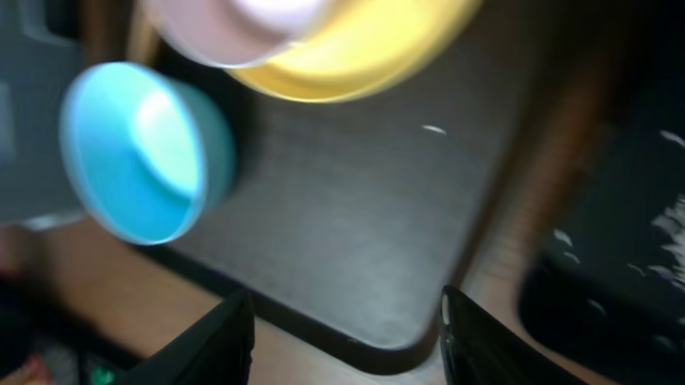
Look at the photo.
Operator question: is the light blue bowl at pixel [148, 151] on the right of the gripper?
No
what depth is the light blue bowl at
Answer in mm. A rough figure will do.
Approximately 280 mm
